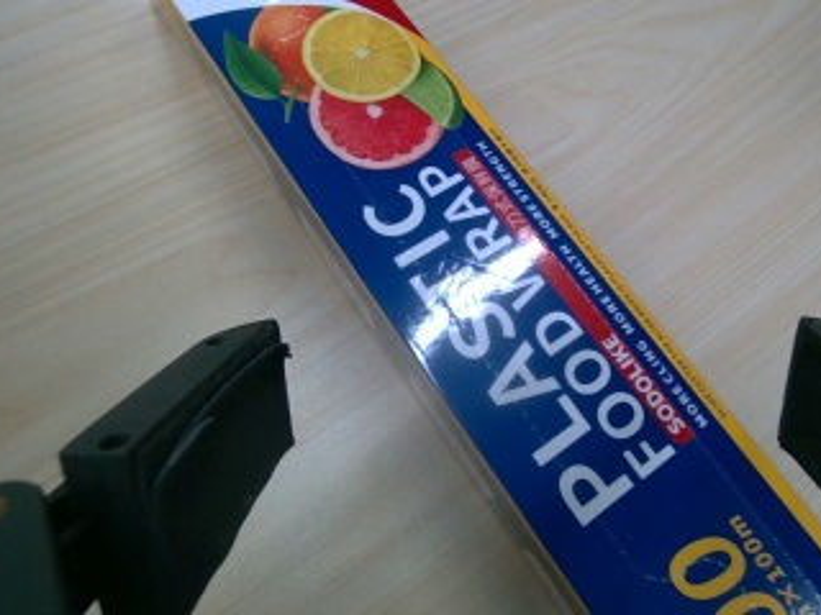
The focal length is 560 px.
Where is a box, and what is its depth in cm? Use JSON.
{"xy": [665, 526], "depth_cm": 10.9}
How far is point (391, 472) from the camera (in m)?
0.159
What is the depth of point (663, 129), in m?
0.216
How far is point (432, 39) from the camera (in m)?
0.217
